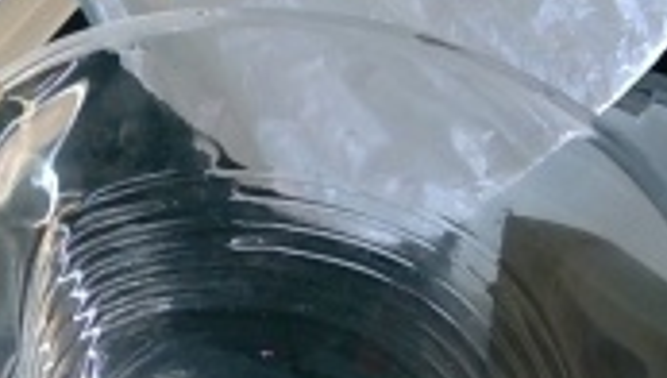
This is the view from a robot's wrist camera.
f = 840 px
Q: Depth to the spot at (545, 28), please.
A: ~23.1 cm.
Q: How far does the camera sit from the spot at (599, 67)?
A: ~23.6 cm.
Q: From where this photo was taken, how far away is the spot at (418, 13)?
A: ~23.4 cm.
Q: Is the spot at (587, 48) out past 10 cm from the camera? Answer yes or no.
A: Yes.
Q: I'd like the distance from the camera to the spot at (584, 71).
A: ~23.7 cm.
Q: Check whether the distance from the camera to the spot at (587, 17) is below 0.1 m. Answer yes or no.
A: No.
